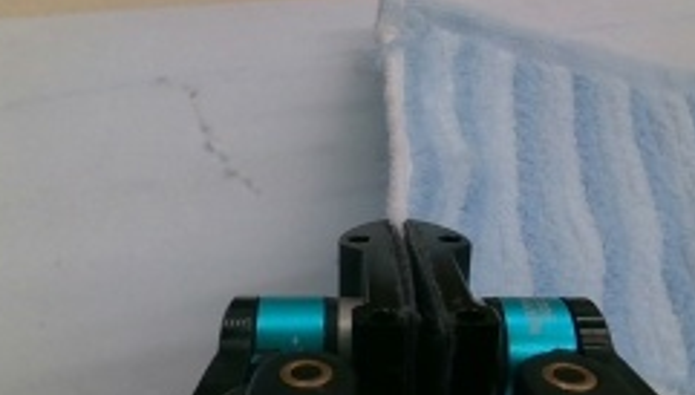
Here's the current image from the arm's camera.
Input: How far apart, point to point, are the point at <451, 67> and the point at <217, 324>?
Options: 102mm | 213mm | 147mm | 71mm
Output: 102mm
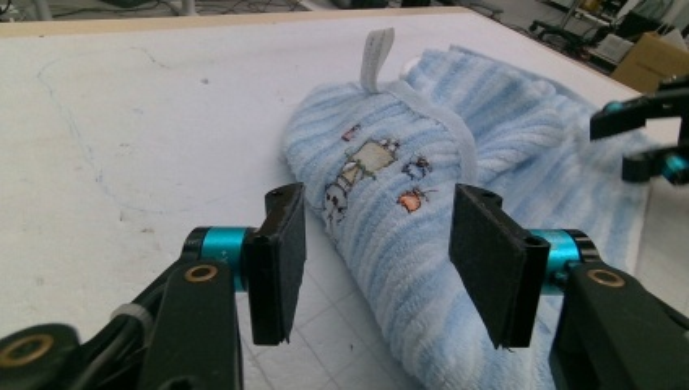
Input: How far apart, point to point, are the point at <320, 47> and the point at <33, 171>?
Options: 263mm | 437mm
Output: 263mm
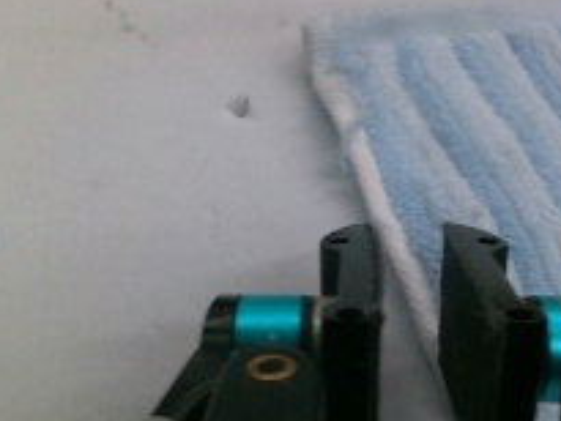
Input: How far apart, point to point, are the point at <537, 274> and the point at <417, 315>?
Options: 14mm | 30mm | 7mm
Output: 30mm
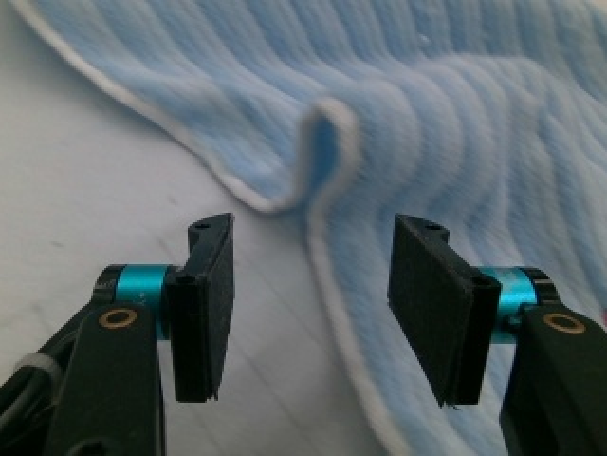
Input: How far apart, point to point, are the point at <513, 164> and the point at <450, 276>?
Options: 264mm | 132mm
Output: 132mm
